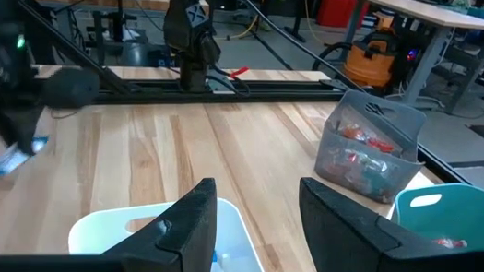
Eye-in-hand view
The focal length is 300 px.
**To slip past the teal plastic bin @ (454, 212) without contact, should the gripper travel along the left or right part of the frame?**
left

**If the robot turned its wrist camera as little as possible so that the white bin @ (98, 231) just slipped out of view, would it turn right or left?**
right

